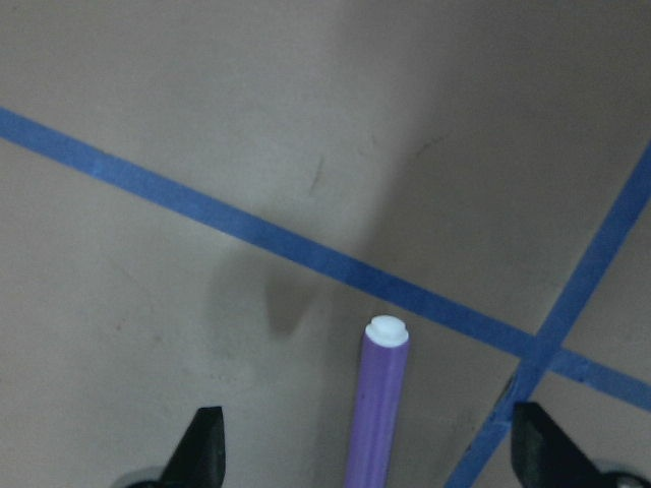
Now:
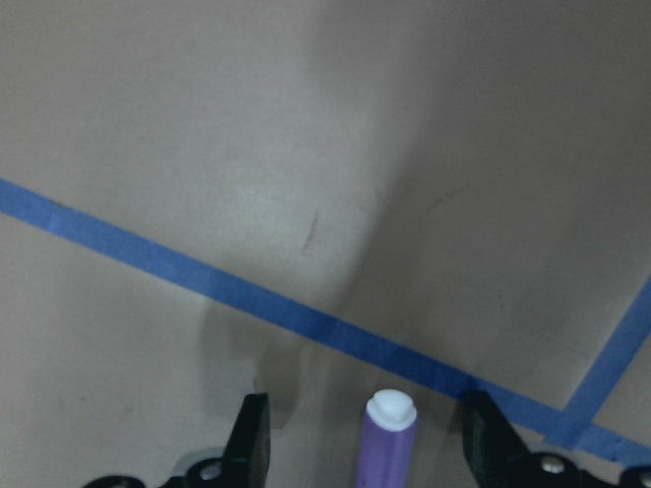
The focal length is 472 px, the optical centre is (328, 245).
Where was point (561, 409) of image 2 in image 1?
[535, 334]
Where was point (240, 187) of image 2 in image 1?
[257, 136]
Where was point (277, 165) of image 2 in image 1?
[288, 116]
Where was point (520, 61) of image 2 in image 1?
[494, 25]
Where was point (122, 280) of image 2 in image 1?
[154, 218]
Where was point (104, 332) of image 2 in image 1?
[137, 266]
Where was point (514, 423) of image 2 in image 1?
[493, 347]
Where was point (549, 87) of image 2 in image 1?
[519, 48]
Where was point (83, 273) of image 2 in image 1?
[121, 213]
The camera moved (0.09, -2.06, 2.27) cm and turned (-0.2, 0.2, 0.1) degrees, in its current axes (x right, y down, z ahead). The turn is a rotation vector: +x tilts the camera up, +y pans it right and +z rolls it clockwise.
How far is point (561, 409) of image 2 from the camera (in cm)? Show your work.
Same point in image 1: (535, 334)
Lens distortion: small
With the camera's turn undone = (535, 334) rotated by (0.2, -0.2, -0.1) degrees = (533, 332)
Disparity in y = 332 - 409 = -77 px
Pixels from centre = 332 - 245 = 87 px
Depth = (focal length * move down - pixels from centre * move ahead) / disparity = (472 * (-2.06) - 87 * 2.27) / (-77) = (-972.32 - 197.49) / (-77) = -1169.81 / (-77) = 15.2 cm
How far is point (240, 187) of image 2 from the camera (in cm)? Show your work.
Same point in image 1: (257, 136)
Lens distortion: small
With the camera's turn undone = (257, 136) rotated by (0.2, -0.2, -0.1) degrees = (255, 134)
Disparity in y = 134 - 187 = -53 px
Pixels from centre = 134 - 245 = -111 px
Depth = (focal length * move down - pixels from centre * move ahead) / disparity = (472 * (-2.06) - (-111) * 2.27) / (-53) = (-972.32 - (-251.97)) / (-53) = -720.35 / (-53) = 13.6 cm
